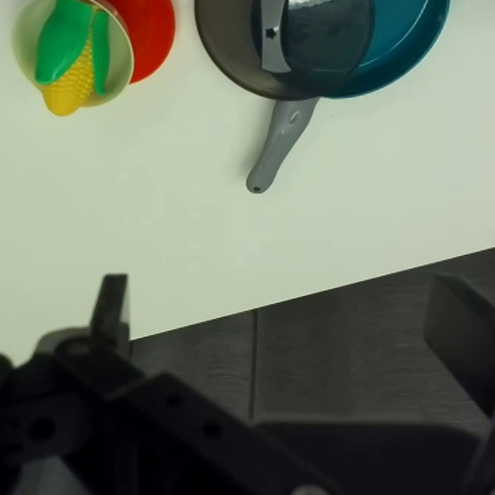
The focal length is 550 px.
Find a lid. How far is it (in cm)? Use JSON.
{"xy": [283, 3], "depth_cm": 33.0}
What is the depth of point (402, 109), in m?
0.400
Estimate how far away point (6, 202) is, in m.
0.511
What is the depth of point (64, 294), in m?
0.594
